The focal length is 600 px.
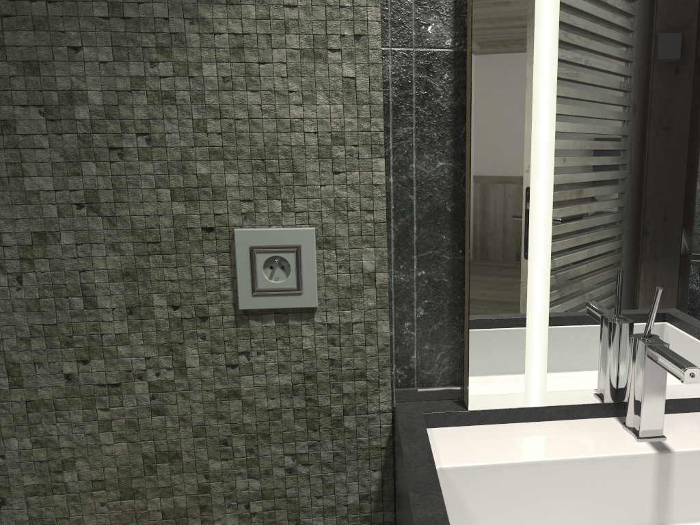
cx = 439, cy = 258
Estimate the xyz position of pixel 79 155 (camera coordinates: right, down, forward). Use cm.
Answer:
(-53, -15, 88)

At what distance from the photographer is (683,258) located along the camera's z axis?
99 cm

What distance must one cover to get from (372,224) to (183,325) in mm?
339

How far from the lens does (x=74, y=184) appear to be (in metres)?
0.89

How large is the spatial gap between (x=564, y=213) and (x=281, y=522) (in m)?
0.71

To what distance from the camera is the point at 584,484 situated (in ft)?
2.96

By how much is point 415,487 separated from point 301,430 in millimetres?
310

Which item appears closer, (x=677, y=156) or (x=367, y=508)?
(x=677, y=156)

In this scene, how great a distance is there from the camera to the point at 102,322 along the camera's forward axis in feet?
3.05

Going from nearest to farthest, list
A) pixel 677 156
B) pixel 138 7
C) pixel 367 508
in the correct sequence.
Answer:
1. pixel 138 7
2. pixel 677 156
3. pixel 367 508

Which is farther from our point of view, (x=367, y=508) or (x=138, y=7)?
(x=367, y=508)

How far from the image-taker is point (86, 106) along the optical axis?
0.87 m

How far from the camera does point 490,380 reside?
3.24 ft

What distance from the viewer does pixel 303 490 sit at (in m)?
1.03

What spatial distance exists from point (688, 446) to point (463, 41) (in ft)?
2.36

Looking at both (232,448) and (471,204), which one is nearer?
(471,204)

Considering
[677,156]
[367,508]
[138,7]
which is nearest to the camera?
[138,7]

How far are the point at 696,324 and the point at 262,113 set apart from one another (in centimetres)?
79

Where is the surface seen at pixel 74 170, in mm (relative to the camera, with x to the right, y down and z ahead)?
(-543, -130, 887)

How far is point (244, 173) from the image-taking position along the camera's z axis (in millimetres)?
922

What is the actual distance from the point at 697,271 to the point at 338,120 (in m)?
0.64

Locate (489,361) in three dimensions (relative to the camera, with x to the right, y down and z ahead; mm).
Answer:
(81, 171, 981)

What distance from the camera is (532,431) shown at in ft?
3.20
